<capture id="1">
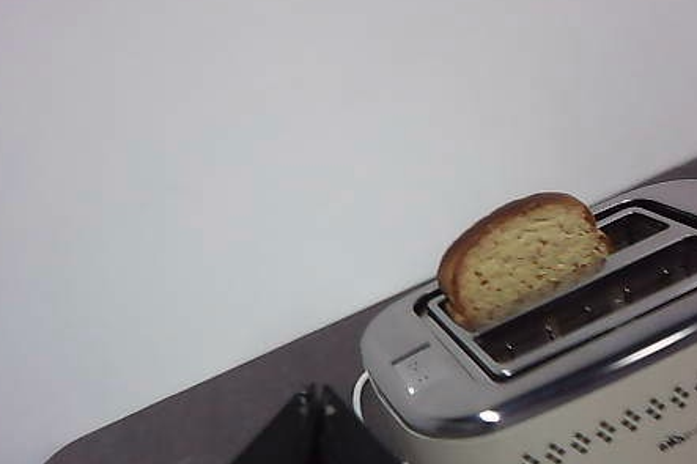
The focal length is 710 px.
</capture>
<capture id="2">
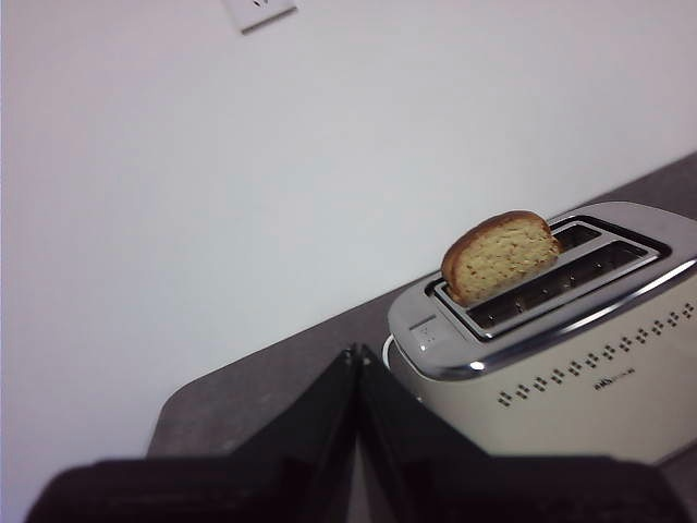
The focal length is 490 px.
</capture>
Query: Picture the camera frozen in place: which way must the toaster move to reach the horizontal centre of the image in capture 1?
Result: left
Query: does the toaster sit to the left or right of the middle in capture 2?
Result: right
